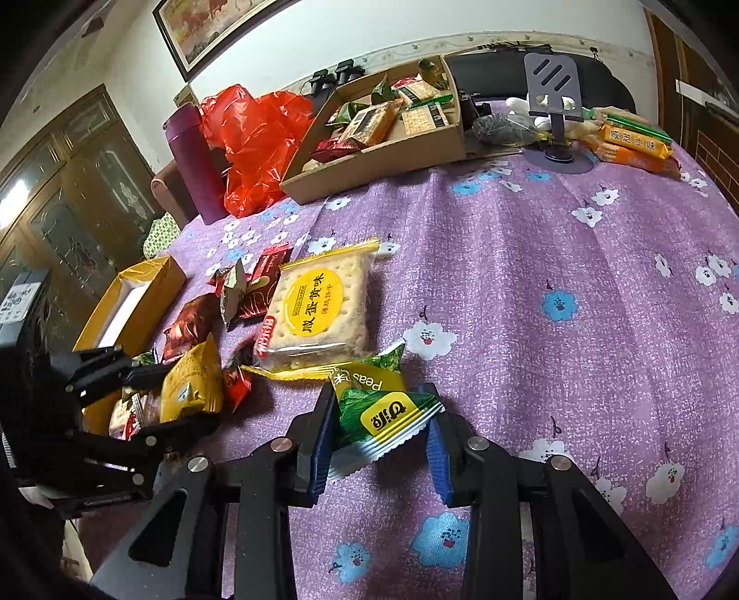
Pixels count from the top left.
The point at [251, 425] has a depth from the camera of 150 millimeters.
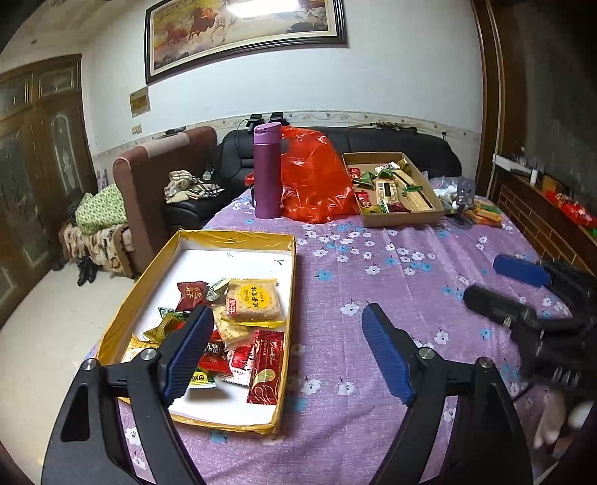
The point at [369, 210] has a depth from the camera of 479 millimeters.
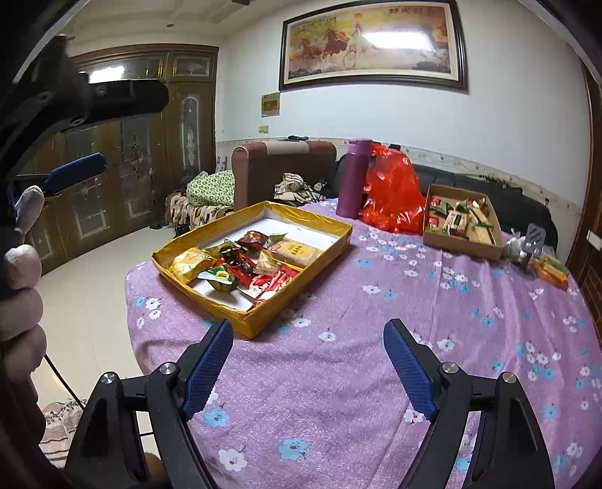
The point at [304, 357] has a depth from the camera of 229 millimeters.
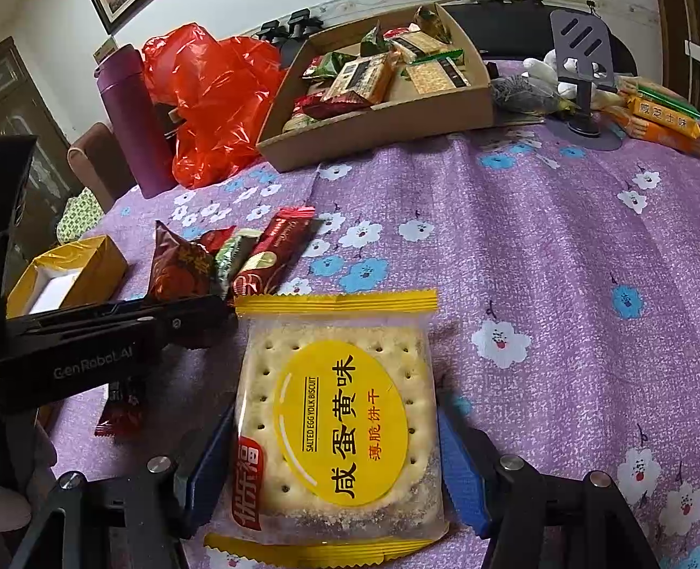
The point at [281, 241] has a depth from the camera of 200 millimeters.
